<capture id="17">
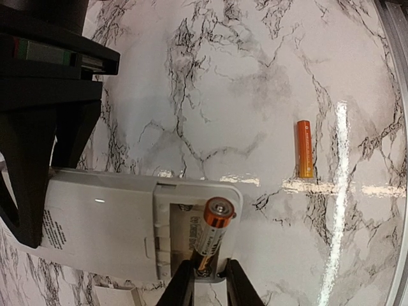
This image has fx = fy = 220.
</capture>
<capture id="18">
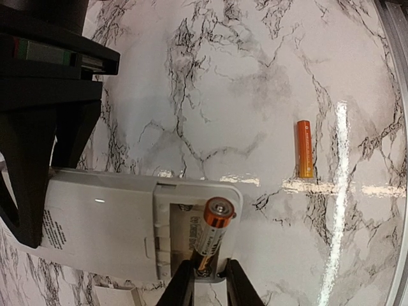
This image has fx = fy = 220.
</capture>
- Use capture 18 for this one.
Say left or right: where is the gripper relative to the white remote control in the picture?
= right
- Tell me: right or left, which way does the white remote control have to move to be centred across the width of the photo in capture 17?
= right
